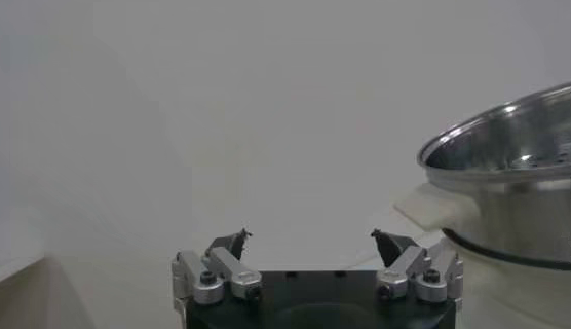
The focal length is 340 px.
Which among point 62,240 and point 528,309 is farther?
point 62,240

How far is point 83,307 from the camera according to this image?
0.648 metres

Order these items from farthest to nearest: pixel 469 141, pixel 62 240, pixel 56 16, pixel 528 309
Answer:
pixel 62 240
pixel 56 16
pixel 469 141
pixel 528 309

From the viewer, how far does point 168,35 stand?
0.576 metres

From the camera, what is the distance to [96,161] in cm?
60.6

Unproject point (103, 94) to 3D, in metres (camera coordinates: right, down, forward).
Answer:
(-0.317, -0.122, 0.589)

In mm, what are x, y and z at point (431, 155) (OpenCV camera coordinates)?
(165, -10, 376)

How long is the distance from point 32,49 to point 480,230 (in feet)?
2.330

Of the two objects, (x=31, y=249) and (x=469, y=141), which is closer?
(x=469, y=141)

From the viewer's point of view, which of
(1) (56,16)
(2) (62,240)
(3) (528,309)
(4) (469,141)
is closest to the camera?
(3) (528,309)

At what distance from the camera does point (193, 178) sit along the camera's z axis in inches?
24.20

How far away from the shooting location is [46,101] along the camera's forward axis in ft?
1.935

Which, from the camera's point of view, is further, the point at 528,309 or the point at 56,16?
the point at 56,16

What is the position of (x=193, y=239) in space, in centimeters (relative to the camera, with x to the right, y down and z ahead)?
(-17.0, 13.8, 63.2)

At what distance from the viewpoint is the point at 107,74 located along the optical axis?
58.4cm

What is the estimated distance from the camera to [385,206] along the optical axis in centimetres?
63.2

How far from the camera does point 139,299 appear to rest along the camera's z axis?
647 mm

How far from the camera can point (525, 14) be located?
57.8 cm

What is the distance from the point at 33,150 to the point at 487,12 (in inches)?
32.97

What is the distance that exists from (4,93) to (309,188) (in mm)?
558

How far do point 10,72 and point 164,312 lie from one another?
506 mm

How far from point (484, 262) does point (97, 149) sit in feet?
1.991

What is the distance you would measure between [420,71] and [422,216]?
391mm
